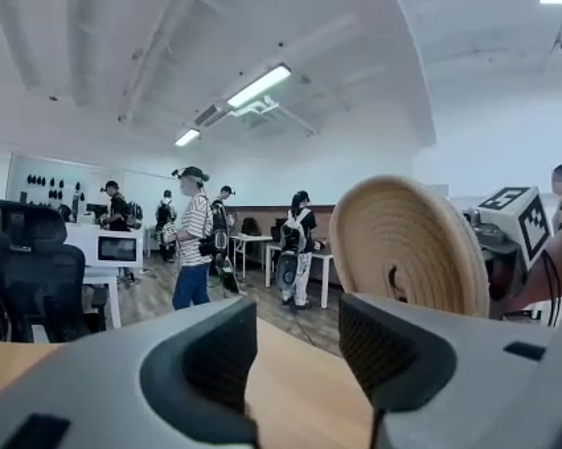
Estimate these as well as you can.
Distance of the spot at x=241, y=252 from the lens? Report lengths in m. approx. 3.950 m
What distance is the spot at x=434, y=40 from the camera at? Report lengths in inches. approx. 53.9 in
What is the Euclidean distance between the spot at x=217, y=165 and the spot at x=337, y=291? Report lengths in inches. approx. 188.5 in
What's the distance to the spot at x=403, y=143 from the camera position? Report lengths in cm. approx. 242.2 cm
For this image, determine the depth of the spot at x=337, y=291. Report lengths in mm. approx. 3082 mm
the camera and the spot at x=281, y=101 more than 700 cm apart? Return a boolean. false
